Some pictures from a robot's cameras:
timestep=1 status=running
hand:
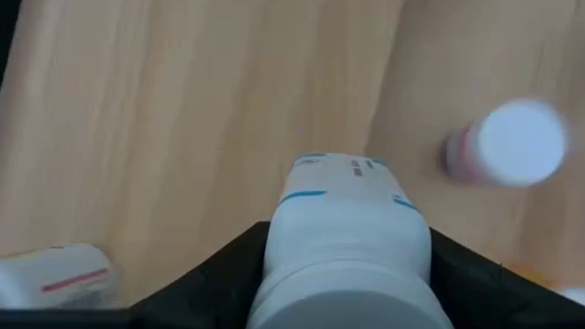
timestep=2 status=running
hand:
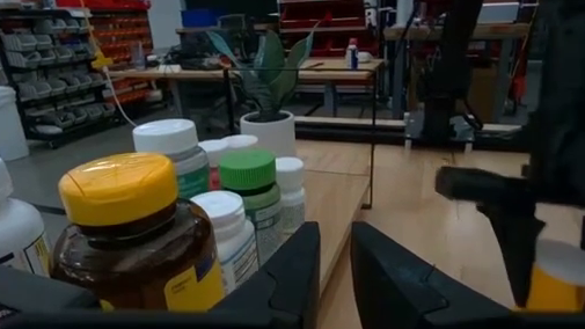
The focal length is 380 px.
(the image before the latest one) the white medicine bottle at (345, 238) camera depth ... 7.5 cm
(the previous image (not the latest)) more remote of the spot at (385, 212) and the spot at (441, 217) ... The spot at (441, 217)
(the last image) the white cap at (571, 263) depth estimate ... 25.4 cm
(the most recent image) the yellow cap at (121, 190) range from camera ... 15.1 cm
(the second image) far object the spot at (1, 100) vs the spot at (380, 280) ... The spot at (1, 100)
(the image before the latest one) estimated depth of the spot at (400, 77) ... 25.3 cm
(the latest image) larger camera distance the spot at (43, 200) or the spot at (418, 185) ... The spot at (43, 200)
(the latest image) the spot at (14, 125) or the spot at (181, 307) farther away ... The spot at (14, 125)
